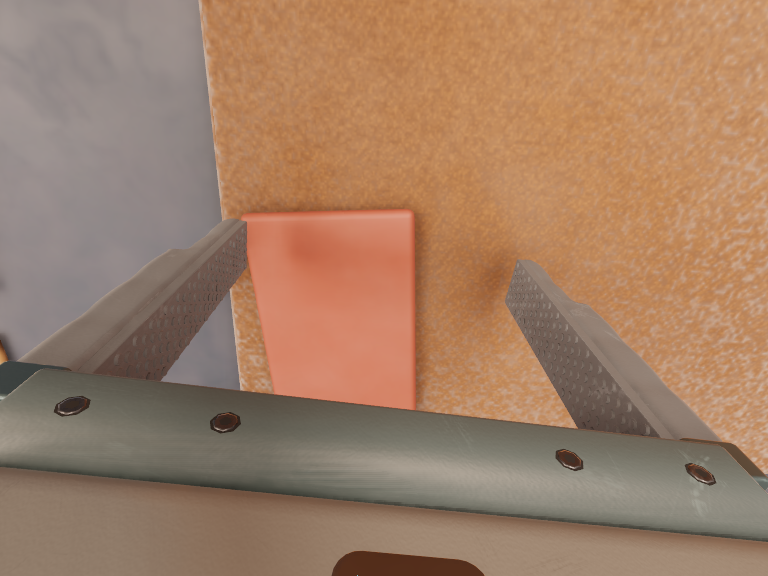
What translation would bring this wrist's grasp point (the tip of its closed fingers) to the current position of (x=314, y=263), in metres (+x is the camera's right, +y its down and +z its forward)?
(-0.037, -0.001, 0.024)

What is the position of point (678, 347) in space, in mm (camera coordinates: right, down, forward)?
(176, 36, 256)

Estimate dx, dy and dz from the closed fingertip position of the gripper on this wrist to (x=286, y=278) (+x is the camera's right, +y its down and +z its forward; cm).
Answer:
(-5.3, 0.7, 2.9)

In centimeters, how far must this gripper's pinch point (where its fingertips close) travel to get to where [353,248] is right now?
2.6

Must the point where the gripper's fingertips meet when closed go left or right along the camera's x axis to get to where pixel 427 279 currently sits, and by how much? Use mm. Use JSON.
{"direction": "right", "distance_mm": 26}

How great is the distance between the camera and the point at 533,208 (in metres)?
0.222

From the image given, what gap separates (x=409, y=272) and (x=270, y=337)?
0.093m

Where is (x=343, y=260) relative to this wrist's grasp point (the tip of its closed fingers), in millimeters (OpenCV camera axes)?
(-21, -3, 23)

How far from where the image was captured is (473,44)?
7.48 inches

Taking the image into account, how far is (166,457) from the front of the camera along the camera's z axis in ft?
0.204

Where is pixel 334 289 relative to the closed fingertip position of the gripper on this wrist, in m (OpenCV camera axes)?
(-0.026, 0.013, 0.031)

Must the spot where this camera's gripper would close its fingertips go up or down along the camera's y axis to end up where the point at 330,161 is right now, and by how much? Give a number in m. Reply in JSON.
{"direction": "up", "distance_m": 0.052}

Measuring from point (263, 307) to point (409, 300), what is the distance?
0.084 meters

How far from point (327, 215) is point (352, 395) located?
11.8cm

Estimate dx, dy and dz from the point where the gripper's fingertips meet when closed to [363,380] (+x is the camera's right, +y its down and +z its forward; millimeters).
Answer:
(-12, 70, 58)

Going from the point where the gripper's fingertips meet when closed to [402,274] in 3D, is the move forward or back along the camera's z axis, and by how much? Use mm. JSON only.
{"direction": "forward", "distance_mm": 25}

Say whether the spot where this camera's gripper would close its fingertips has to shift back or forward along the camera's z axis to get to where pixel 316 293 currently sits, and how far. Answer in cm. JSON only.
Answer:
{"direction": "forward", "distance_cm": 3.2}

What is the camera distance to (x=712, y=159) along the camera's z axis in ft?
0.681

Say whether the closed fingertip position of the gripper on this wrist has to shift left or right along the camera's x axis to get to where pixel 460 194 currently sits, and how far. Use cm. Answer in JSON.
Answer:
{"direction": "right", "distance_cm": 4.1}

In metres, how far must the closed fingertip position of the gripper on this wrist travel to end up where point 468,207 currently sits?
0.056
